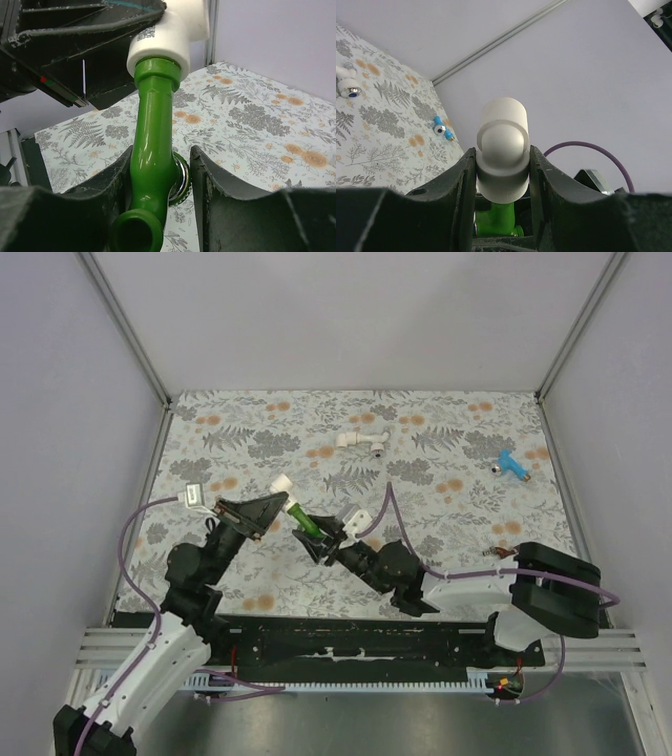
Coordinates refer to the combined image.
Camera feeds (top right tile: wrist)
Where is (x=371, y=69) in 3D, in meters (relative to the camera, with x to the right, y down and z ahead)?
(-0.383, -0.160, 0.575)

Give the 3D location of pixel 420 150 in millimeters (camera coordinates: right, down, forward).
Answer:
(-250, 70, 586)

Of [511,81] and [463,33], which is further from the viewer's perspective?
[511,81]

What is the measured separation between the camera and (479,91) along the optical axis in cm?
95.6

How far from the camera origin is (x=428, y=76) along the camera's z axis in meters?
0.942

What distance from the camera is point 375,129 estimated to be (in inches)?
18.54

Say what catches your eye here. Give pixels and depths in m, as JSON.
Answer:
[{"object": "white elbow", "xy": [503, 152], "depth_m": 0.122}]

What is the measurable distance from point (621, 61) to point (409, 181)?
2.890 ft

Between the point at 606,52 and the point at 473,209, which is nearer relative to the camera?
the point at 473,209

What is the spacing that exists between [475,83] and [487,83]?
5.9cm

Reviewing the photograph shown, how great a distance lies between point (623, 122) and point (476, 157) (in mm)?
833

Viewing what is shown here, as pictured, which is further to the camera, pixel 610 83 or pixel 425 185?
pixel 610 83

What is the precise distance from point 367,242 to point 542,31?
40.17 inches

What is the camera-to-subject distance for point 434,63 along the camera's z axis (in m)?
0.890

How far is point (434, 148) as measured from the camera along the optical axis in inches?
26.20

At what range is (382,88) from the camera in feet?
1.896

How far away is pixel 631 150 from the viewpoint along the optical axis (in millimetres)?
790

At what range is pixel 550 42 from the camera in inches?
36.05
